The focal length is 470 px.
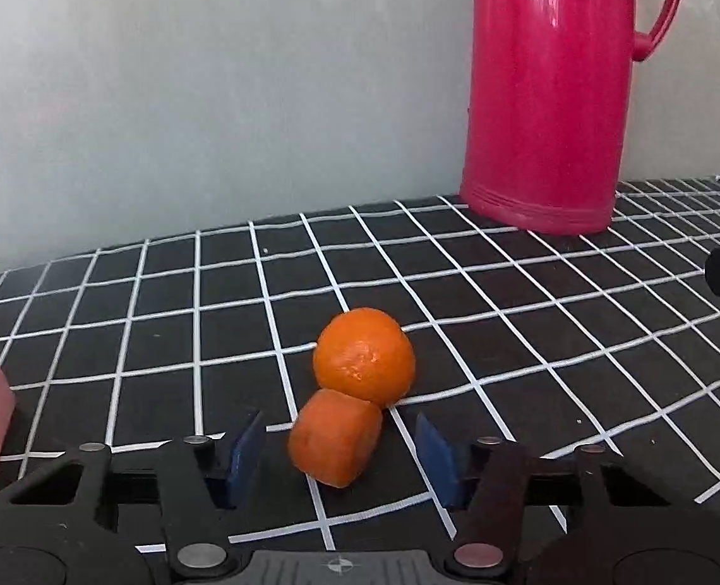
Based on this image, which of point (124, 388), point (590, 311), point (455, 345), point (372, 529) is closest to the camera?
point (372, 529)

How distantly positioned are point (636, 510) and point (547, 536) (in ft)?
0.264

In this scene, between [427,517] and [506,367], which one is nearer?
[427,517]

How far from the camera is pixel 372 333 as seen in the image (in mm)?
174

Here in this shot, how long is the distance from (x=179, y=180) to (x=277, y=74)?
11.5 cm

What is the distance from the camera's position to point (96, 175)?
327 mm

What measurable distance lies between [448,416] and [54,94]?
0.353 meters

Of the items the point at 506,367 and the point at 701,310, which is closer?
the point at 506,367

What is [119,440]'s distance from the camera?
17.0 centimetres

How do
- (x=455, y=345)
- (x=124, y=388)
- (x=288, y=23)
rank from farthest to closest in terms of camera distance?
1. (x=288, y=23)
2. (x=455, y=345)
3. (x=124, y=388)

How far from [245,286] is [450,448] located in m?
0.198

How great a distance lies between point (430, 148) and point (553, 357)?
24.7 centimetres

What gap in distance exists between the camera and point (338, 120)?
1.214 feet

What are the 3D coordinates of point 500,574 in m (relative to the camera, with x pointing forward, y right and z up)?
(0.056, 0.020, -0.040)

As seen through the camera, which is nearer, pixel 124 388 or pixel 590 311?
pixel 124 388

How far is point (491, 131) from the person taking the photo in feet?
1.114

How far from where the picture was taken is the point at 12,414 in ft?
0.571

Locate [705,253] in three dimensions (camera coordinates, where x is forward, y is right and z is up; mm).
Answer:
(325, 297, 35)

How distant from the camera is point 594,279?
0.933ft

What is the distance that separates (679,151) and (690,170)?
47 millimetres

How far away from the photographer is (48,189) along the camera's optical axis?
317 millimetres

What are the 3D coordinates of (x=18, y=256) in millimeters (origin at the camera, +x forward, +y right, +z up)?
(331, -295, 34)

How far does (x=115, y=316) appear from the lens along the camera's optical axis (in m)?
0.246
